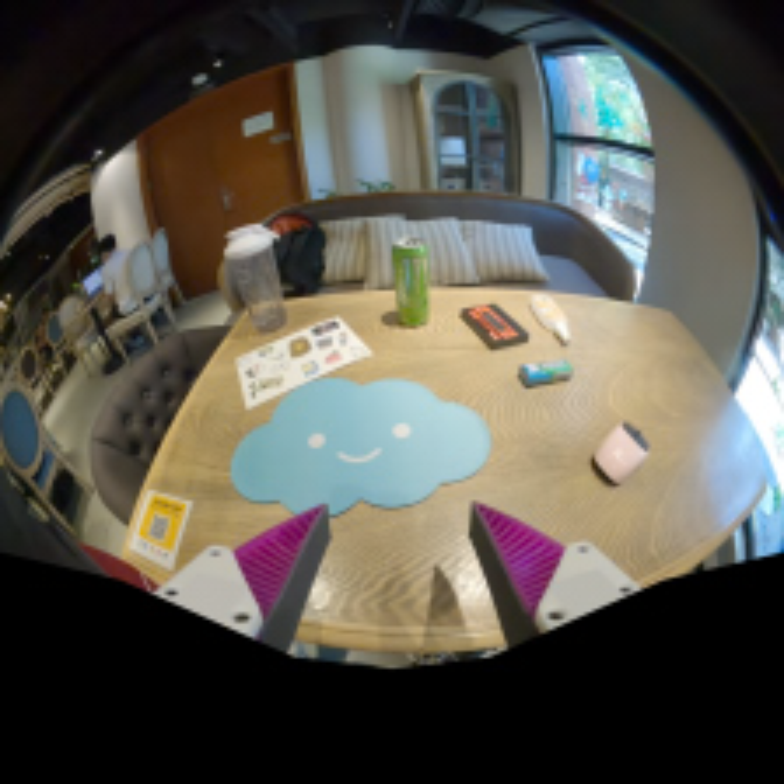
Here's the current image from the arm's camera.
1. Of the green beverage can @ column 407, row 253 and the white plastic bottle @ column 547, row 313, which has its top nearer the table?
It's the white plastic bottle.
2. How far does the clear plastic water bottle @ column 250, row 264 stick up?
It's 0.206 m tall.
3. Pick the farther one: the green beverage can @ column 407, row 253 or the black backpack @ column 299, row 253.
The black backpack is further away.
